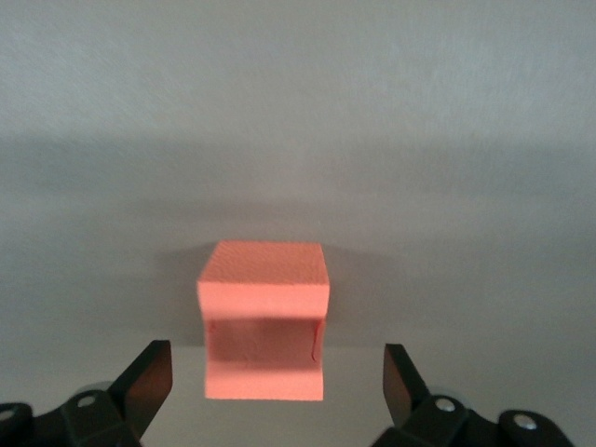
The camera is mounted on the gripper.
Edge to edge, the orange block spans 54 mm.
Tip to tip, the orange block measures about 80 mm.
